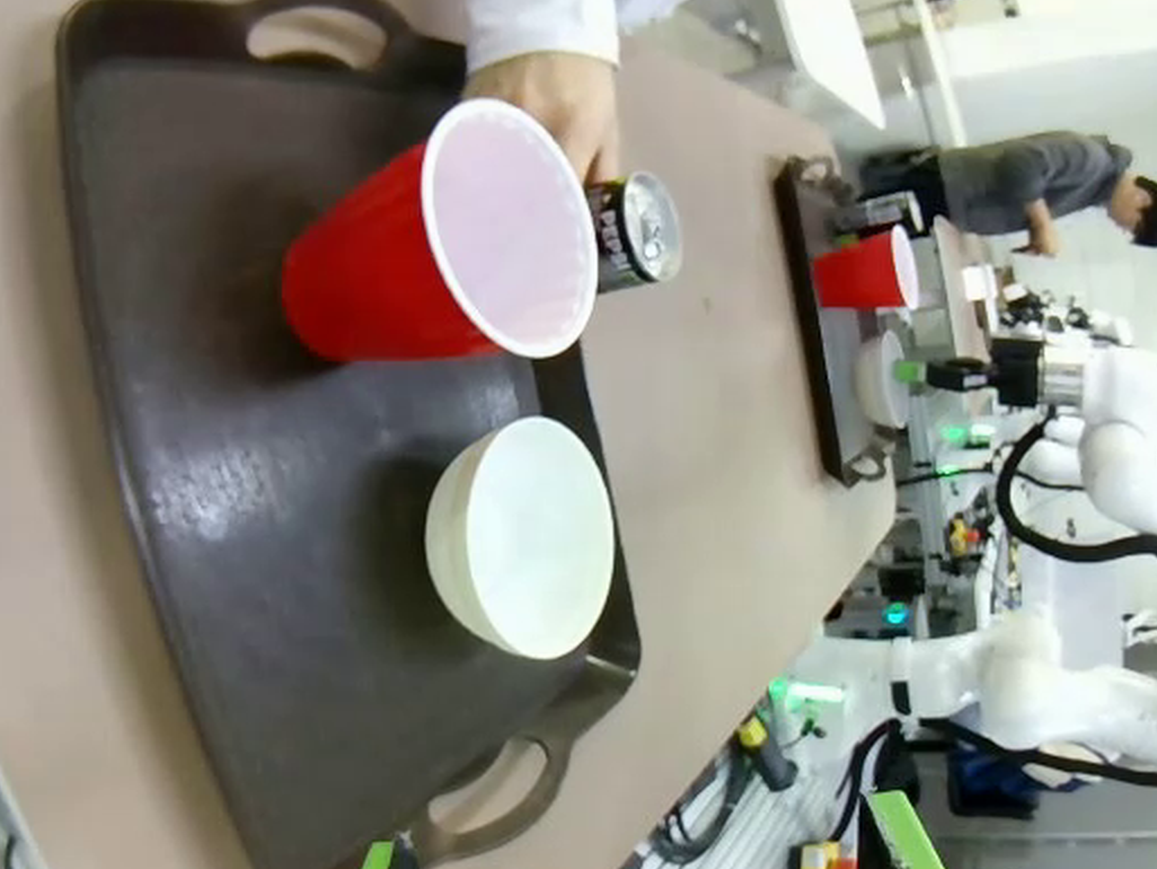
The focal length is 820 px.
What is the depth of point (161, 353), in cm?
26.9
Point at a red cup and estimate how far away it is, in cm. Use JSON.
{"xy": [407, 244], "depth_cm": 25.0}
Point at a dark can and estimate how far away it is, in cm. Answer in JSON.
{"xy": [634, 229], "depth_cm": 38.0}
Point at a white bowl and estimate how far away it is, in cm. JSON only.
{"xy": [528, 536], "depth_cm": 38.0}
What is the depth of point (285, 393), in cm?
31.9
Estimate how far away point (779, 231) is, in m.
0.858
